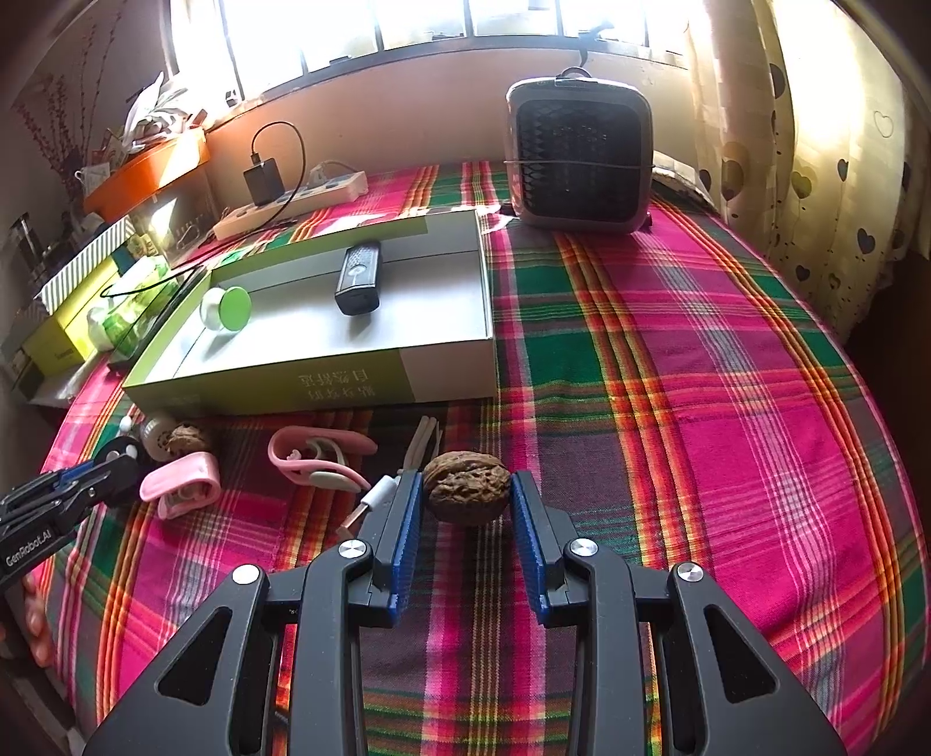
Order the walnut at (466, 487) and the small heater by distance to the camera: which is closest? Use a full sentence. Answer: The nearer to the camera, of the walnut at (466, 487) and the small heater, is the walnut.
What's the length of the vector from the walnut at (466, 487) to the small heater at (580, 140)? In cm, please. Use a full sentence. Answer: Between the walnut at (466, 487) and the small heater at (580, 140), the distance is 24.9 cm.
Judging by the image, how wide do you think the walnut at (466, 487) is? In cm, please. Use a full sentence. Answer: The walnut at (466, 487) is roughly 2.8 cm across.
